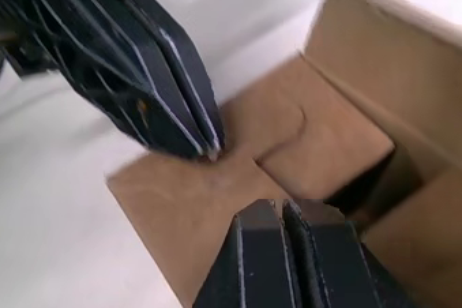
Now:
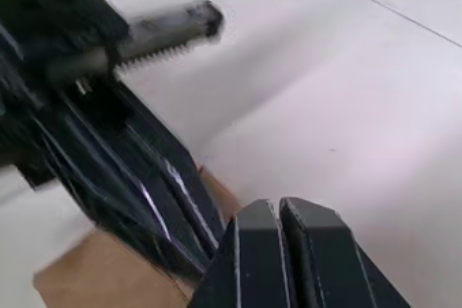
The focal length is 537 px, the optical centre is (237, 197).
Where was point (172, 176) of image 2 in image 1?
moved
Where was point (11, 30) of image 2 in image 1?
moved
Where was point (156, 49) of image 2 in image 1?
moved
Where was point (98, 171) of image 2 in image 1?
moved
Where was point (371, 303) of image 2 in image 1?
on the gripper
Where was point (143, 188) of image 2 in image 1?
moved
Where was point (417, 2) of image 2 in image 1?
out of view
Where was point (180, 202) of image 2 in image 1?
moved
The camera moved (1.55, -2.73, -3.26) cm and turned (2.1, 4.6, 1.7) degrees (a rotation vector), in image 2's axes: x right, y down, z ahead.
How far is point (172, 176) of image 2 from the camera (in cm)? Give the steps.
Match in image 1: it moved, so can't triangulate
Estimated depth: about 13.6 cm
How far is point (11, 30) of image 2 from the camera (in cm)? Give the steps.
Match in image 1: it moved, so can't triangulate
Estimated depth: about 14.1 cm
